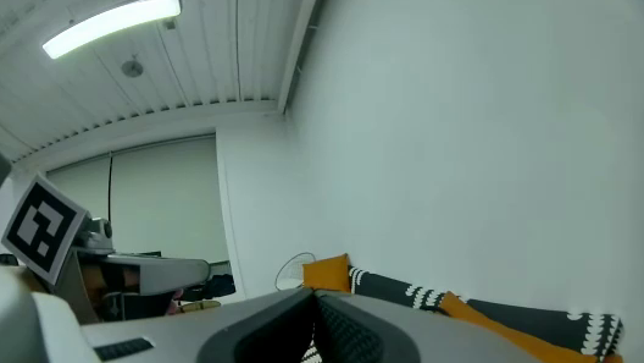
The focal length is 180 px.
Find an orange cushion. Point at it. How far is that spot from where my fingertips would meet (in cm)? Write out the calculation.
Where the fingertips would meet: at (302, 284), depth ≈ 10.7 cm
Orange cushion: at (327, 273), depth ≈ 136.4 cm
Ahead = object depth - fingertip depth = 136.4 - 10.7 = 125.7 cm
Right of the fingertips ≈ 11.6 cm
Down from the fingertips ≈ 52.9 cm
Total distance = sqrt(ahead^2 + right^2 + down^2) = sqrt(125.7^2 + 11.6^2 + 52.9^2) = 136.9 cm
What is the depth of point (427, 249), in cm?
71.7
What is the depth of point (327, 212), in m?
1.681
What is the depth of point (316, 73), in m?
1.519
